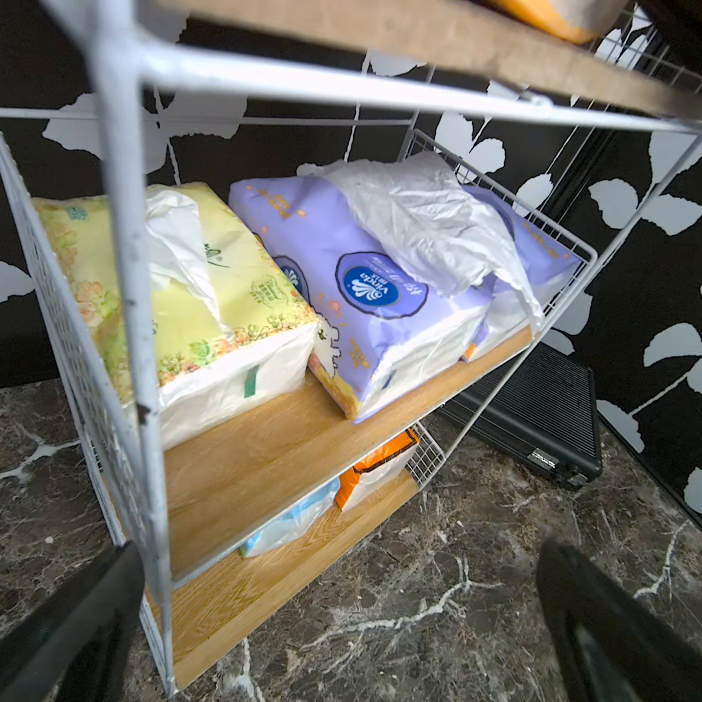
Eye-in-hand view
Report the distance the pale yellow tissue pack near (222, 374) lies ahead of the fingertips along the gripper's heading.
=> 0.076m
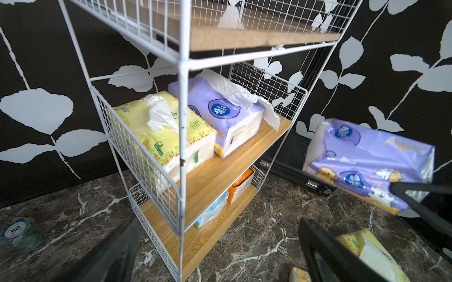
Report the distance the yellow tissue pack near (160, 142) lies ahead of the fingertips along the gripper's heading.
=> 0.094m
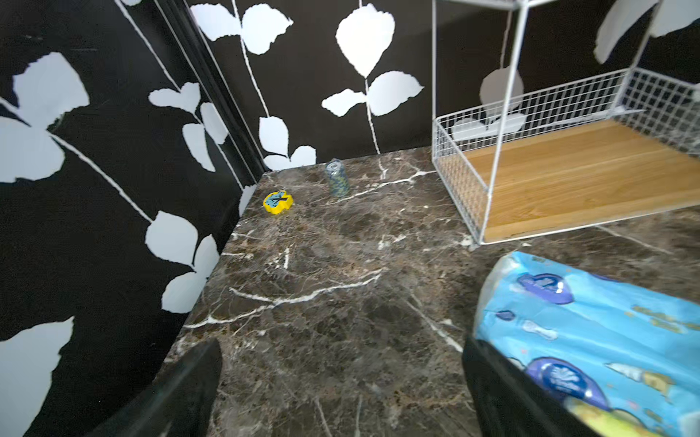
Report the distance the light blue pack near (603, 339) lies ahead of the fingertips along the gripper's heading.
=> 0.071m
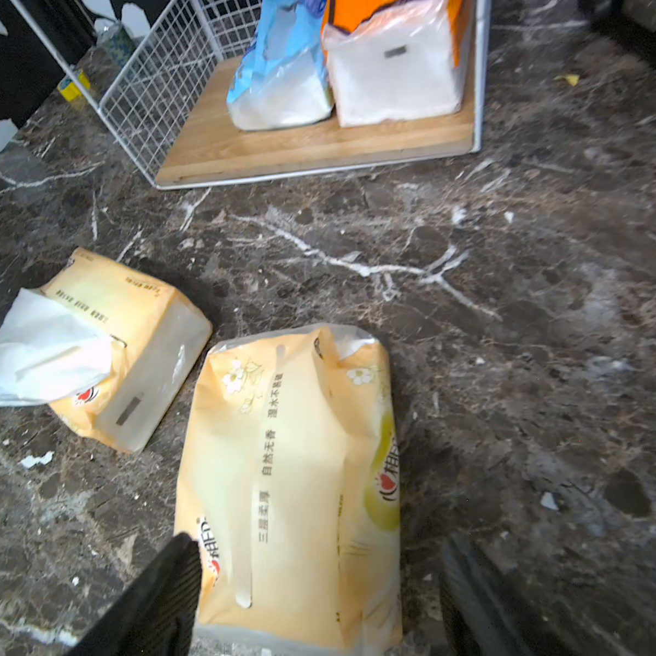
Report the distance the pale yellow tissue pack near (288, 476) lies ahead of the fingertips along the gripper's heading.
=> 0.040m
